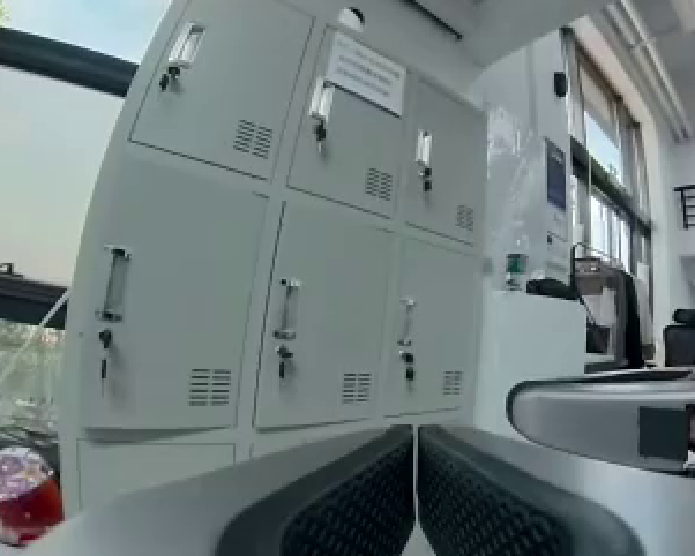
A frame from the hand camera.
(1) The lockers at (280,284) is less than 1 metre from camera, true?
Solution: Yes.
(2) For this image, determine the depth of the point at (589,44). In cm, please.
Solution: 327.0 centimetres.
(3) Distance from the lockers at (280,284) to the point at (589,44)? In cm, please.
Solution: 510.7 centimetres.
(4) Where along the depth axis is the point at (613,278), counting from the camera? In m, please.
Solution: 2.036 metres.
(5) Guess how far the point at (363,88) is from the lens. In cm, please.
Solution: 75.2 centimetres.
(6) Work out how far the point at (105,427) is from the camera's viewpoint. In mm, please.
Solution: 474 millimetres.
